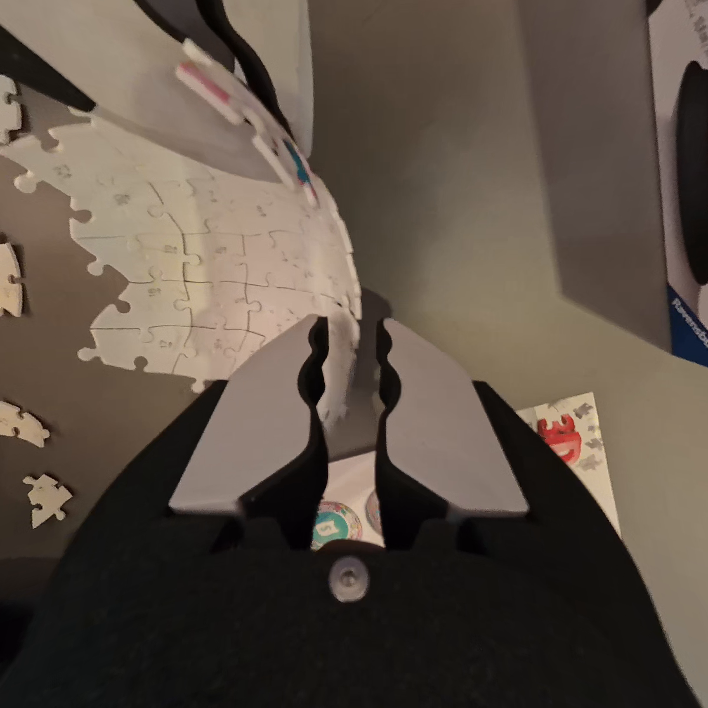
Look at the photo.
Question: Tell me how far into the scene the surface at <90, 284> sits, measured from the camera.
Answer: 18.4 cm

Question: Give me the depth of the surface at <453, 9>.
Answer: 13.7 cm

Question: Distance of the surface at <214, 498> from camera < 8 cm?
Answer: yes

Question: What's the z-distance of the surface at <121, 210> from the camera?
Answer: 14.1 cm

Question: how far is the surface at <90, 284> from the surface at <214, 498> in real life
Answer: 18.2 cm

